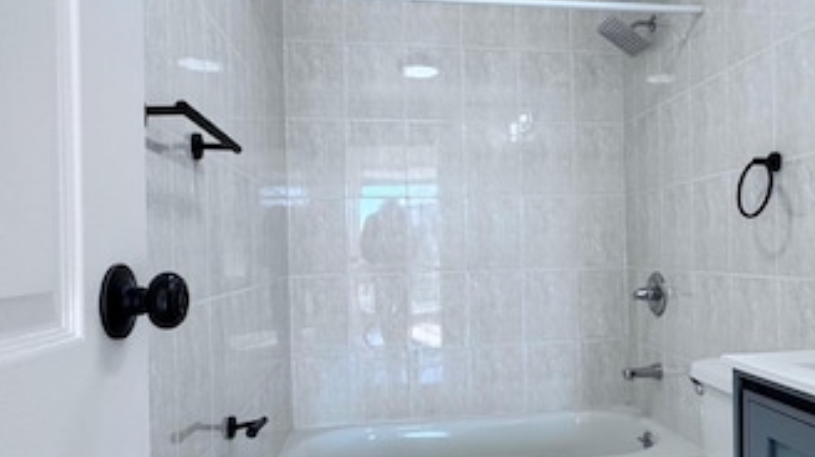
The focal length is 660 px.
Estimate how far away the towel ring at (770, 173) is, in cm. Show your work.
Edges: (771, 151), (747, 219)
Real size ≈ 20.7 cm
Apparent size = √((771 − 747)² + (219 − 151)²) = 72 px
Depth = focal length × real size / apparent size = 660 × 20.7 / 72 = 189.8 cm
